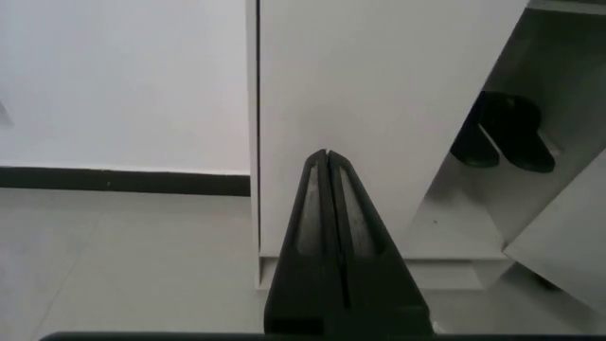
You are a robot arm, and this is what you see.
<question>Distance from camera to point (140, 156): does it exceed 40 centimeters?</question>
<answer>Yes</answer>
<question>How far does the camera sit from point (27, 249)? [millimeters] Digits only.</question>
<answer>635</answer>
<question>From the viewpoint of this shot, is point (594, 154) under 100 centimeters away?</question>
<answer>Yes</answer>
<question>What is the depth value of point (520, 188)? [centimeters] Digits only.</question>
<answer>55.7</answer>
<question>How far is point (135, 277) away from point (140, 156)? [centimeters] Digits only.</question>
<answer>26.0</answer>
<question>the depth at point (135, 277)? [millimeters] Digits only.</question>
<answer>614</answer>
